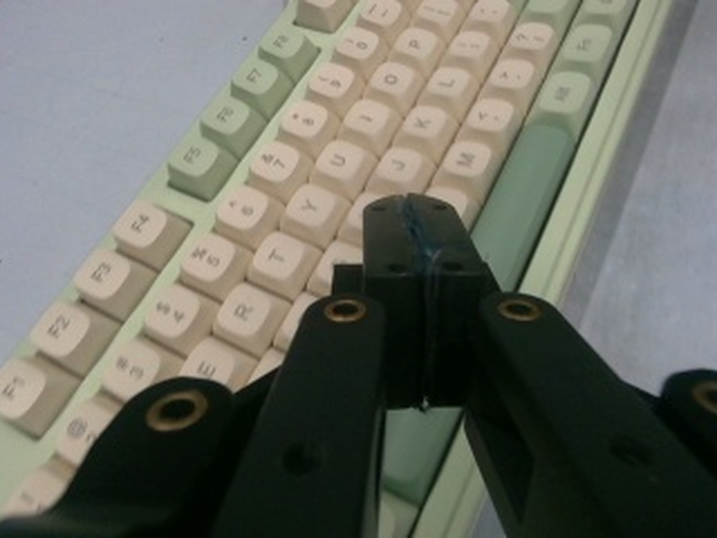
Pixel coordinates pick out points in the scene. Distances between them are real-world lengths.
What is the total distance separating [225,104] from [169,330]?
8.2cm

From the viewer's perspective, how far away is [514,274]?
0.132 m

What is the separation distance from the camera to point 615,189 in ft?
0.540

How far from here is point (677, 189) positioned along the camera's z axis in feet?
0.522

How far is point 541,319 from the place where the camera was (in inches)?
2.95

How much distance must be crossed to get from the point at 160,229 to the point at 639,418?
5.50 inches

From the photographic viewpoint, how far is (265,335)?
13.8cm

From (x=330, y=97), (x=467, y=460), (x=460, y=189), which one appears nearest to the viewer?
(x=467, y=460)

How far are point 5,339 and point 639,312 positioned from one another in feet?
0.756

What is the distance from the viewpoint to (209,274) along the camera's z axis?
0.144m

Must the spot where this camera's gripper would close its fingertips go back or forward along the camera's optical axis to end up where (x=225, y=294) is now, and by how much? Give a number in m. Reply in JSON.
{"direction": "forward", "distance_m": 0.038}

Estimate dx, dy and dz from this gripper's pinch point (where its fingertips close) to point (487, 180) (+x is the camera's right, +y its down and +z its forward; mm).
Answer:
(30, -22, 39)

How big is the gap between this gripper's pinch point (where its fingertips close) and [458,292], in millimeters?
27

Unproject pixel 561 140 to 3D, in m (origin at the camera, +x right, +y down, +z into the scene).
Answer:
(0.062, -0.039, 0.146)

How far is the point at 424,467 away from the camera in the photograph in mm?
114

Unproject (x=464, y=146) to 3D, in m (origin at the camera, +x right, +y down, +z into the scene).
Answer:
(0.033, -0.038, 0.151)

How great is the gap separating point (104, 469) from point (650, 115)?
0.199 metres

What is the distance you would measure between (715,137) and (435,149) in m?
0.102

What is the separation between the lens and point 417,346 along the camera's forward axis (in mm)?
86

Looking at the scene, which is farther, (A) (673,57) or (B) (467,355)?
(A) (673,57)

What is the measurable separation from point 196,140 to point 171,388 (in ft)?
0.390

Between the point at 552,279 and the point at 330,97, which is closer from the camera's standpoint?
the point at 552,279

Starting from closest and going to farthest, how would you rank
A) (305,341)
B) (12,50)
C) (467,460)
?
1. (305,341)
2. (467,460)
3. (12,50)

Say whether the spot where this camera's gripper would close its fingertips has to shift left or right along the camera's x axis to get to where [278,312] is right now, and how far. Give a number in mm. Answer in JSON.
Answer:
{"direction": "left", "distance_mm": 32}

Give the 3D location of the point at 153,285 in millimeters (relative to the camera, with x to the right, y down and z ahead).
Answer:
(-63, 5, 153)

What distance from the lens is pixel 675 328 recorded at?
0.457ft

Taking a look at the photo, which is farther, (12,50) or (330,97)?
(12,50)
